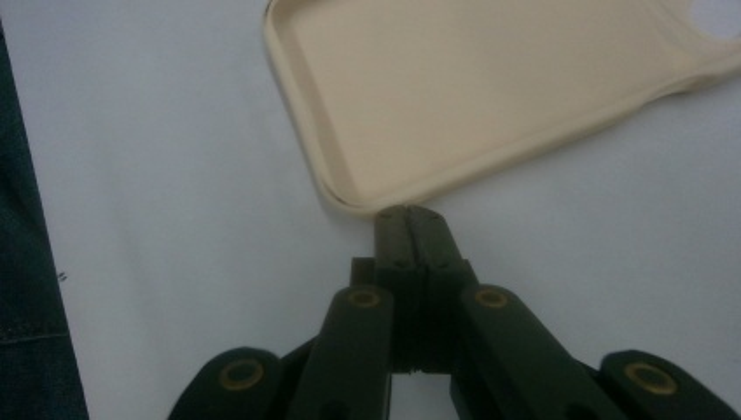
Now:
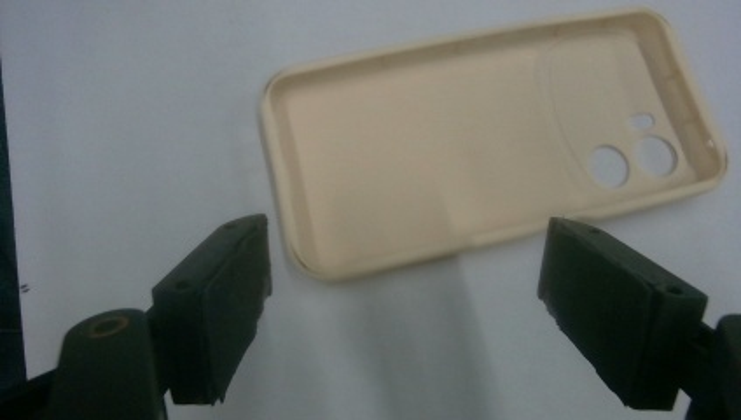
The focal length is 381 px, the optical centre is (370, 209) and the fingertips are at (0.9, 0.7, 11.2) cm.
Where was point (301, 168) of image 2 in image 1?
[322, 97]
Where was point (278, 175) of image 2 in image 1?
[298, 110]
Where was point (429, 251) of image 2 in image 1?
[487, 160]
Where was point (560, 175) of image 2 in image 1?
[649, 37]
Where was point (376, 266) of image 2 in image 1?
[426, 188]
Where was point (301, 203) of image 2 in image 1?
[328, 135]
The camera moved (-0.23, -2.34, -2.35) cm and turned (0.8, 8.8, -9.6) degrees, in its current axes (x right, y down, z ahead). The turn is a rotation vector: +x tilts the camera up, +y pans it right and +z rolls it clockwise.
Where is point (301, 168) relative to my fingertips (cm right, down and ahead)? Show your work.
Match in image 1: (322, 97)
Lens distortion: small
Without the rotation = (322, 97) rotated by (-0.8, -8.8, 9.6) degrees = (281, 88)
Parallax in y = 88 − 168 = -80 px
Pixels from centre = 88 − 209 = -121 px
Depth = (focal length × move down − pixels from centre × move ahead) / parallax = (381 × (-2.34) − (-121) × (-2.35)) / (-80) = (-891.54 − 284.35) / (-80) = -1175.89 / (-80) = 14.7 cm
Right of the camera = (x − centre x) × depth / focal length = (301 − 370) × 14.7 / 381 = -2.7 cm
Down from the camera = (y − centre y) × depth / focal length = (168 − 209) × 14.7 / 381 = -1.6 cm
Offset = (right, down, depth) − fingertips = (-2.7, -1.6, 14.7) − (0.9, 0.7, 11.2) = (-3.6, -2.3, 3.5) cm
If I closed now, would that point be between the fingertips? no
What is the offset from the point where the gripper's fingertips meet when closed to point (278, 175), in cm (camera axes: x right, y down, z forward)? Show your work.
Match in image 1: (298, 110)
Lens distortion: small
Without the rotation = (298, 110) rotated by (-0.8, -8.8, 9.6) degrees = (254, 96)
Parallax in y = 96 − 175 = -79 px
Pixels from centre = 96 − 209 = -113 px
Depth = (focal length × move down − pixels from centre × move ahead) / parallax = (381 × (-2.34) − (-113) × (-2.35)) / (-79) = (-891.54 − 265.55) / (-79) = -1157.09 / (-79) = 14.6 cm
Right of the camera = (x − centre x) × depth / focal length = (278 − 370) × 14.6 / 381 = -3.5 cm
Down from the camera = (y − centre y) × depth / focal length = (175 − 209) × 14.6 / 381 = -1.3 cm
Offset = (right, down, depth) − fingertips = (-3.5, -1.3, 14.6) − (0.9, 0.7, 11.2) = (-4.4, -2.0, 3.4) cm
If I closed now, would that point be between the fingertips? no
